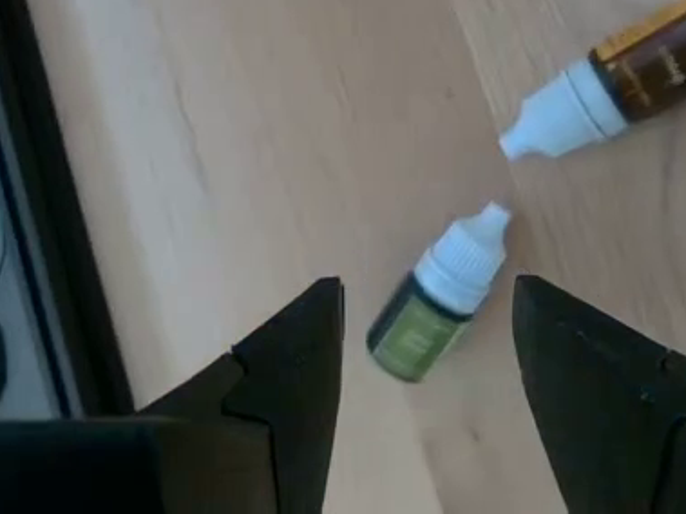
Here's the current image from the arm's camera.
> After a left-right flip of the image, is the green-label bottle near (438, 297) to the right or left of the brown-label bottle near (623, 78)?
Right.
> Moving from the green-label bottle near (438, 297) to the brown-label bottle near (623, 78), does the horizontal pixel coordinate increase?
Yes.
